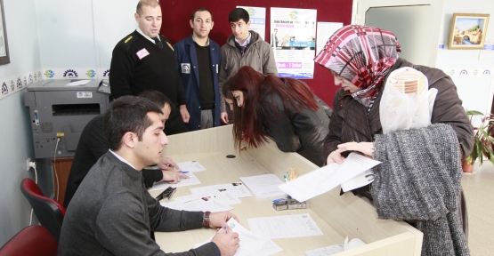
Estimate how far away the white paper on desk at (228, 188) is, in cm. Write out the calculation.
Endpoints: (190, 190), (249, 190)
Real size ≈ 29.3 cm
Apparent size = 249 − 190 = 59 px
Focal length ≈ 360 px
Distance = focal length × real size / apparent size = 360 × 29.3 / 59 = 178.8 cm
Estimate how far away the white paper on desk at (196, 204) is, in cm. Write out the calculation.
Endpoints: (161, 205), (228, 205)
Real size ≈ 30.4 cm
Apparent size = 228 − 161 = 67 px
Distance = focal length × real size / apparent size = 360 × 30.4 / 67 = 163.3 cm
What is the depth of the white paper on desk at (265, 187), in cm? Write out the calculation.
Endpoints: (246, 186), (283, 181)
Real size ≈ 19.2 cm
Apparent size = √((283 − 246)² + (186 − 181)²) = 37 px
Distance = focal length × real size / apparent size = 360 × 19.2 / 37 = 186.8 cm
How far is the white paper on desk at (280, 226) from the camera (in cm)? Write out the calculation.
Endpoints: (250, 230), (316, 224)
Real size ≈ 26.3 cm
Apparent size = √((316 − 250)² + (230 − 224)²) = 66 px
Distance = focal length × real size / apparent size = 360 × 26.3 / 66 = 143.5 cm
